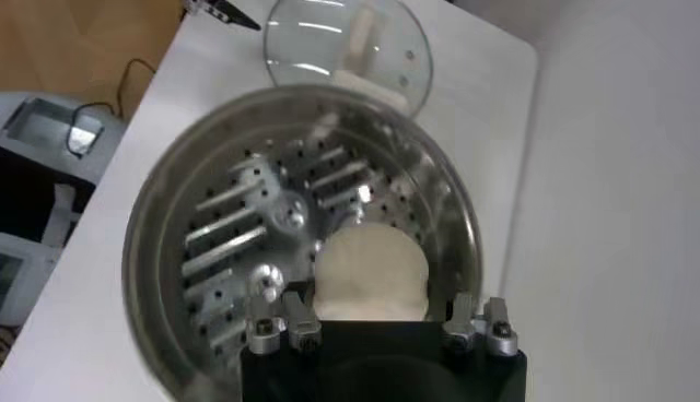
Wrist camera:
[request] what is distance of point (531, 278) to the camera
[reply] 52.4 cm
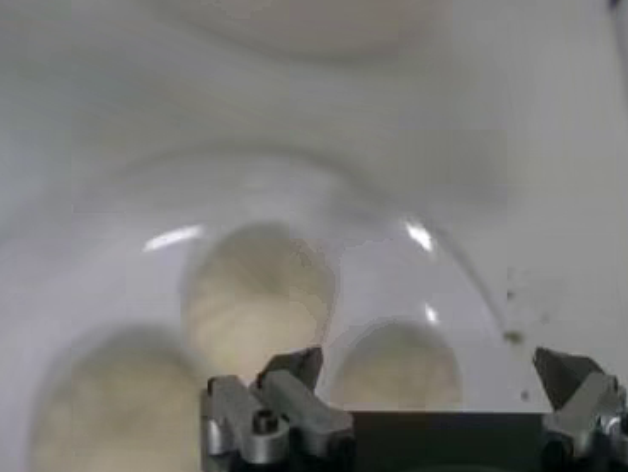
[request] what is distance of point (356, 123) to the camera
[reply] 35.5 cm
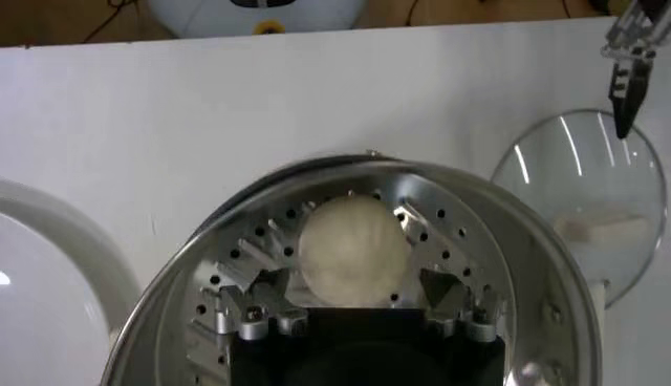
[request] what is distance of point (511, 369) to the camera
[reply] 29.1 cm
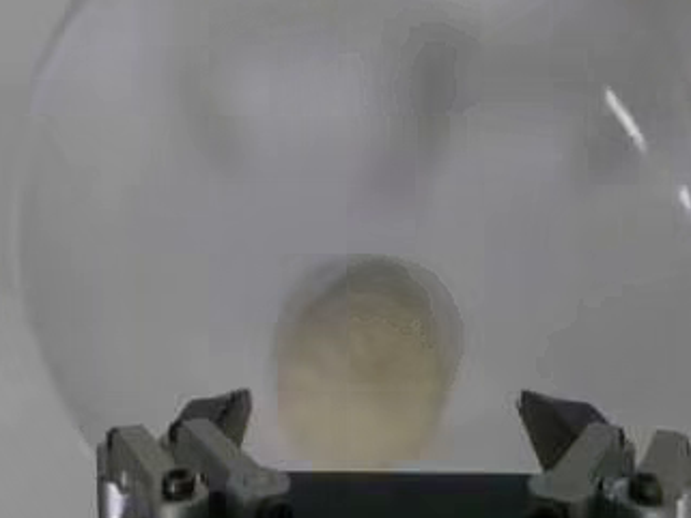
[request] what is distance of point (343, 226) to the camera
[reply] 33.0 cm
